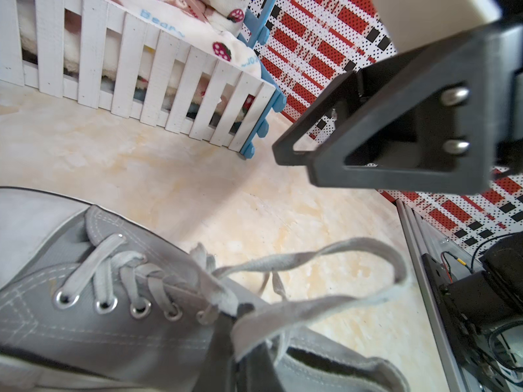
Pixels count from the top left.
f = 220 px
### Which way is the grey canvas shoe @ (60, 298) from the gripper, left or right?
left

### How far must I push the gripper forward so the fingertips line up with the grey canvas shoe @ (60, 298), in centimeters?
0.5 centimeters

